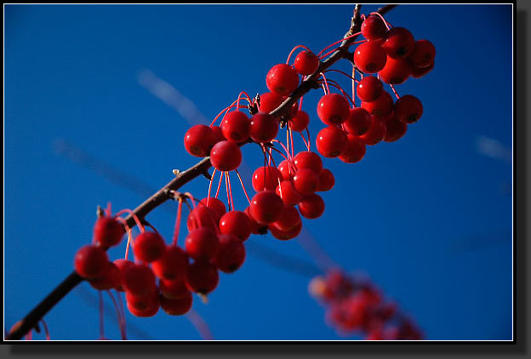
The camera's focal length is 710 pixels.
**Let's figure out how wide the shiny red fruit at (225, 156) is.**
10 millimeters

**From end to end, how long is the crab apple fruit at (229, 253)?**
12 millimeters

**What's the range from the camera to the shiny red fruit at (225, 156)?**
230 millimeters

